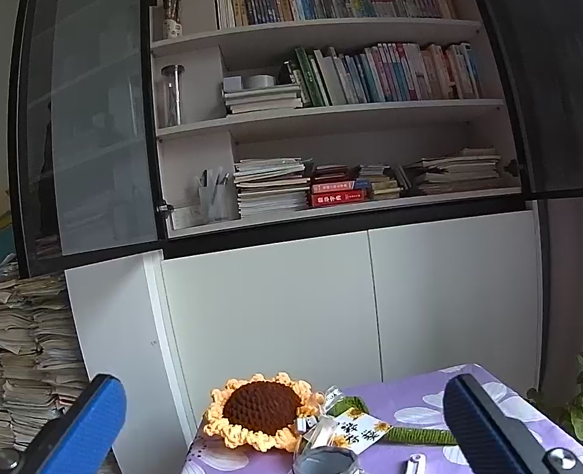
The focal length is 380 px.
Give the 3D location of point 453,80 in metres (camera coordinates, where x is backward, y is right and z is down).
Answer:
(-1.087, 0.525, -0.520)

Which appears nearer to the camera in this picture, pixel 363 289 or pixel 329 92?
pixel 363 289

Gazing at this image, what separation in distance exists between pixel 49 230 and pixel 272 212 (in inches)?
22.93

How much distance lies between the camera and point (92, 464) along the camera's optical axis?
0.079 metres

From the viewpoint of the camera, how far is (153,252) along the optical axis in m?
0.903

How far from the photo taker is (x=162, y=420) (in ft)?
2.825

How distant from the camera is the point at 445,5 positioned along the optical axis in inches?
42.28

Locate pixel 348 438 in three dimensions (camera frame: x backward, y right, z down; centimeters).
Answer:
(-50.2, 8.5, 29.6)

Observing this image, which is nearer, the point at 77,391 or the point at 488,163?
the point at 77,391

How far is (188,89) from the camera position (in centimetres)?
98.3

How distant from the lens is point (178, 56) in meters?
0.978

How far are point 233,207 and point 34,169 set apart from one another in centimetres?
57.5

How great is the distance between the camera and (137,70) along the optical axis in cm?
88.4

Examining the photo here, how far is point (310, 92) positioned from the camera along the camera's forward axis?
106.8 centimetres

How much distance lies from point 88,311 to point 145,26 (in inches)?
31.08

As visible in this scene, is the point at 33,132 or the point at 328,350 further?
the point at 328,350

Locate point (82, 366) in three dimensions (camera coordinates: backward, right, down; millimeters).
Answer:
(-921, -598, 358)

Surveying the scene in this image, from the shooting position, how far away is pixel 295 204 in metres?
0.982

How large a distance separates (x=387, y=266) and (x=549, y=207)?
1.864ft

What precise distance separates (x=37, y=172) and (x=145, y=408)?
0.674 m

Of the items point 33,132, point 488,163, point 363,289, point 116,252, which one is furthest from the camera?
point 488,163

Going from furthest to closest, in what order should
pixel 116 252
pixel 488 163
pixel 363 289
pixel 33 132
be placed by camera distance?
pixel 488 163
pixel 363 289
pixel 116 252
pixel 33 132

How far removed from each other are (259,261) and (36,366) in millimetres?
773
